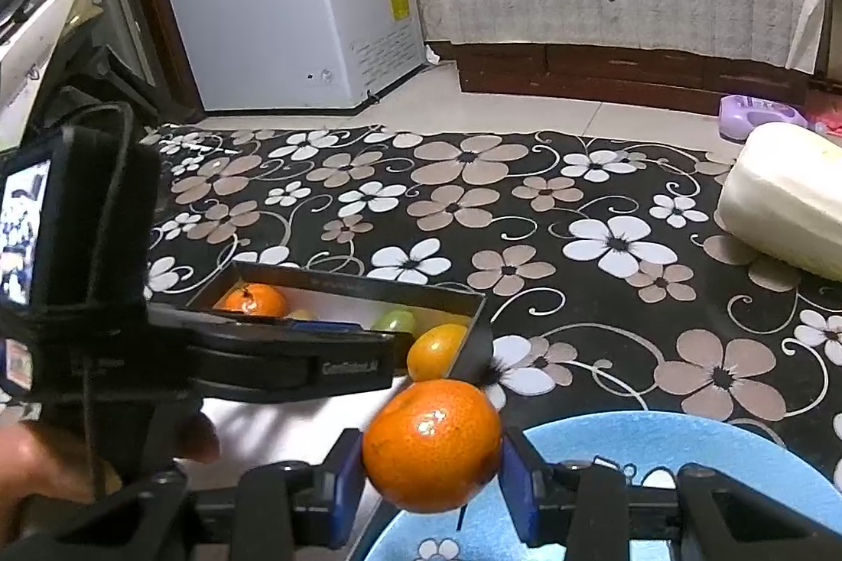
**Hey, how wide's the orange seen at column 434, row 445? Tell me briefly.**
It's about 0.034 m across.

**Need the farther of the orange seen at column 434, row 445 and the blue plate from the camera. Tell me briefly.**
Farther: the blue plate

